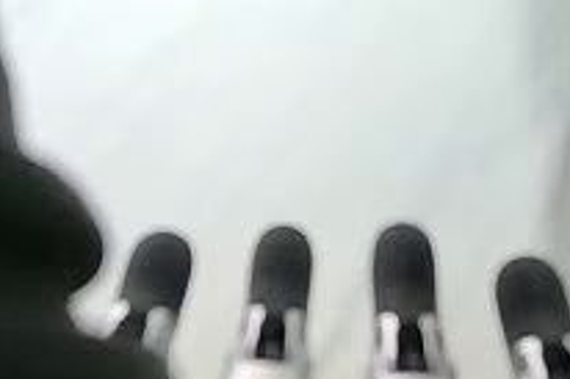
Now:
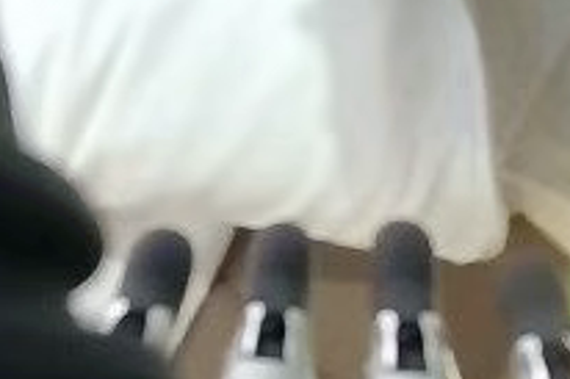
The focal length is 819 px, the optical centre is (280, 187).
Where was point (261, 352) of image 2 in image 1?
on the gripper
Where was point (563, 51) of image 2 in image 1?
out of view
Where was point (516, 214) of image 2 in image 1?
out of view
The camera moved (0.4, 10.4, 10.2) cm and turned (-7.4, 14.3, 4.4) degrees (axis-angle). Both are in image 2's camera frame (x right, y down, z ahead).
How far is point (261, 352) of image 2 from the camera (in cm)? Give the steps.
In image 1: it moves with the camera, so can't triangulate
Depth by eye ≈ 13.8 cm
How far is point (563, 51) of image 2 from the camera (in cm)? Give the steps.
In image 1: out of view, so can't triangulate
Depth by eye ≈ 36.3 cm
